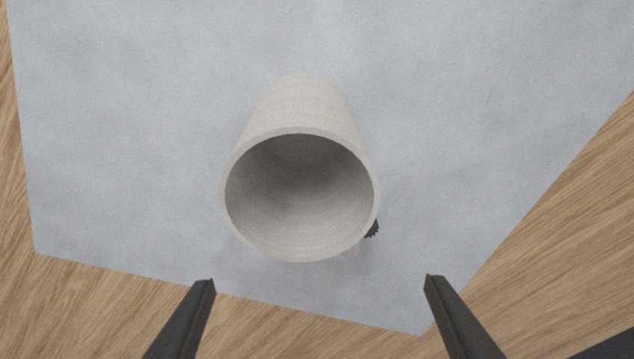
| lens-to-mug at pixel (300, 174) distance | 23.9 centimeters |
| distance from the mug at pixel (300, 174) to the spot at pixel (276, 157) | 2.6 centimeters |
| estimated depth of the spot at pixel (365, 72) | 22.5 centimeters |
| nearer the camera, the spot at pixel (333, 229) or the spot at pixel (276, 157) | The spot at pixel (333, 229) |
